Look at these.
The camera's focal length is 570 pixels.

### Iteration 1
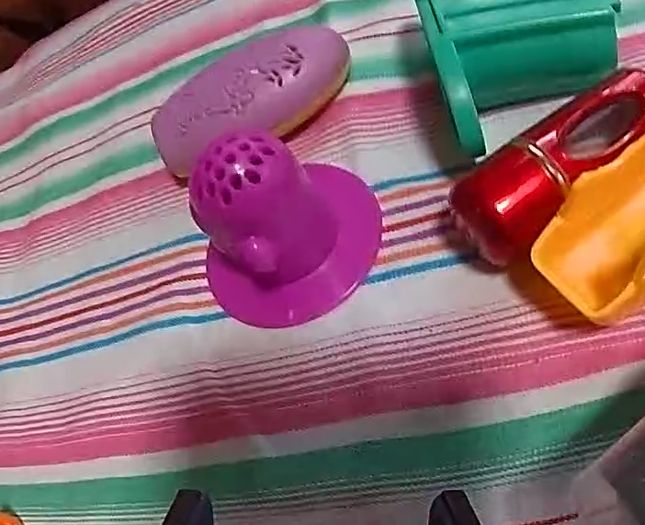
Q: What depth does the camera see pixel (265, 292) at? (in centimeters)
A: Pixel (265, 292) sits about 16.3 cm away.
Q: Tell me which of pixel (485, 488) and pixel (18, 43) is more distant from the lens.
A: The farther one is pixel (18, 43).

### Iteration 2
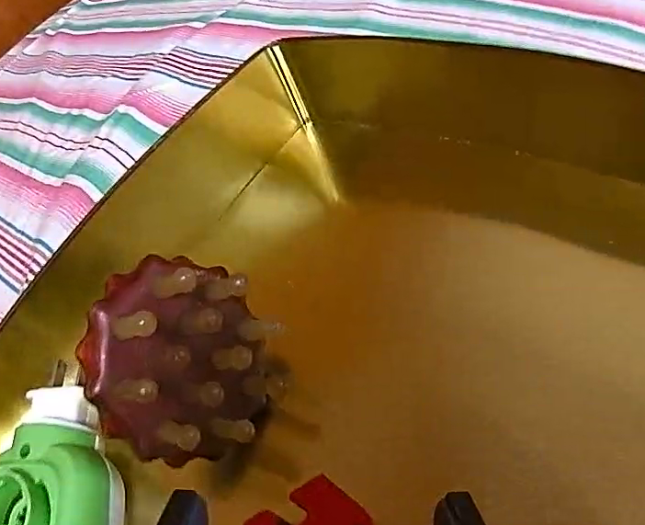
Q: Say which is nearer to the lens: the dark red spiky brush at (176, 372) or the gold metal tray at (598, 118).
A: The dark red spiky brush sits closer.
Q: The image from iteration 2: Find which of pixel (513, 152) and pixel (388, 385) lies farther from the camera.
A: Pixel (513, 152) is the farther one.

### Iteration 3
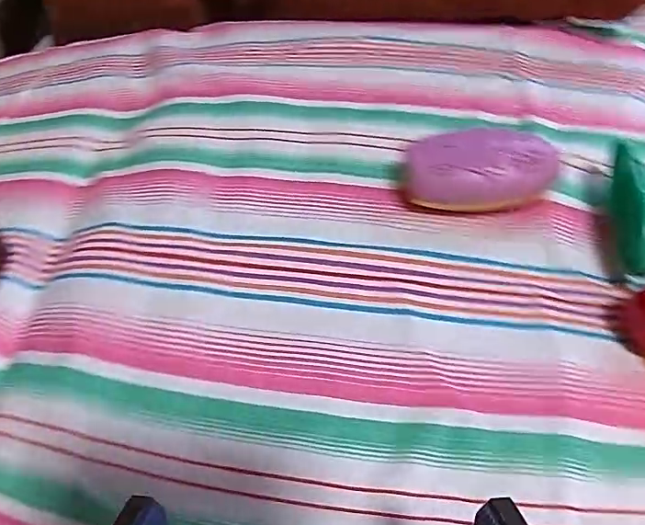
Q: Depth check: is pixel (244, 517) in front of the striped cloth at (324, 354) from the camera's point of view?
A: yes
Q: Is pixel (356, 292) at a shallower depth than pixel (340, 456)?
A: no
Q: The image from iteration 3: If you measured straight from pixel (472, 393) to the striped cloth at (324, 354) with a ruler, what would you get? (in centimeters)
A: Best guess: 5.5 cm.
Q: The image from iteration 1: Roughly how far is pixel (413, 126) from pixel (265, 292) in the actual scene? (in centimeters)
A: About 7.0 cm apart.
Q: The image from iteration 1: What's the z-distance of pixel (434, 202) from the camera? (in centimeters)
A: I'd estimate 15.9 cm.
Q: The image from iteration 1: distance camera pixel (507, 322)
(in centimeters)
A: Approximately 13.3 cm.
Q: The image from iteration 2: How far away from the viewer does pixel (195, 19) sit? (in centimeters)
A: I'd estimate 43.9 cm.
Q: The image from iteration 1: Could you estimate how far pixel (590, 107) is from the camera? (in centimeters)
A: About 13.0 cm.
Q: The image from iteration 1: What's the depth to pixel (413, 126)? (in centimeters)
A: Looks like 17.5 cm.
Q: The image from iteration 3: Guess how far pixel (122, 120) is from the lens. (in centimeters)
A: Around 32.7 cm.
